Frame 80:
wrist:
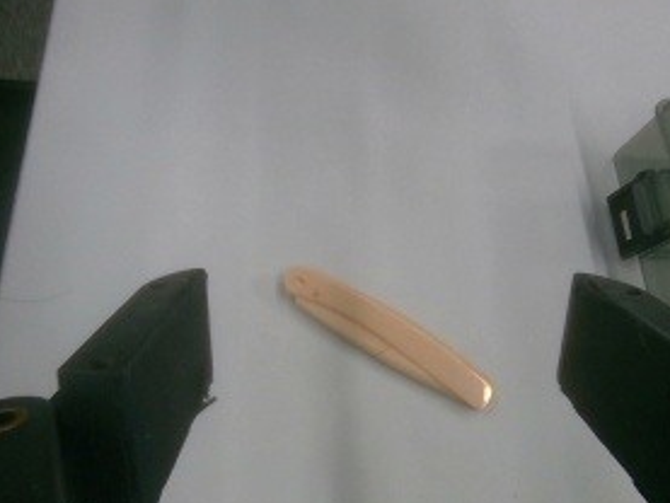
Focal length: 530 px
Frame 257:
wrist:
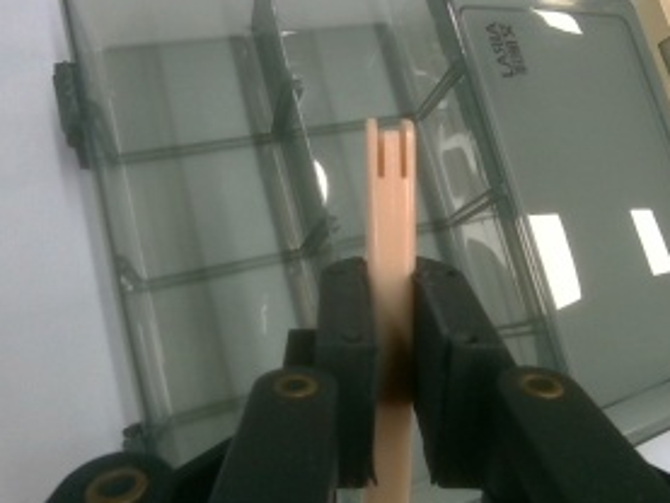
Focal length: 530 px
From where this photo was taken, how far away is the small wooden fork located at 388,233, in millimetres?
Its depth is about 84 mm.

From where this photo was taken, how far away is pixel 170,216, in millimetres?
Roughly 195 mm.

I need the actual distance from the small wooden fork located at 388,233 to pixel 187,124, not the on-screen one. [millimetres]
My estimate is 143 mm.

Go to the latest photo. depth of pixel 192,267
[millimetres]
192 mm or so.

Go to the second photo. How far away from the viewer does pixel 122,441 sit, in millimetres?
About 175 mm from the camera.

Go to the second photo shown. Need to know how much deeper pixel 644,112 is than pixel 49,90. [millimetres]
Depth difference is 58 mm.

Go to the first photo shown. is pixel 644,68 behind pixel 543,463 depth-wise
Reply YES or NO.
YES

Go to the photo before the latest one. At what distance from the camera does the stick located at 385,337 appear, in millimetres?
The depth is 175 mm.

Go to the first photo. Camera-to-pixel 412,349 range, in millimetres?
Estimated at 174 mm.

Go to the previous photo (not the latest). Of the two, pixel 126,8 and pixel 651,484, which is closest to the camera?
Pixel 651,484.

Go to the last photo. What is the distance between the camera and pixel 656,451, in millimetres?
I'd say 223 mm.

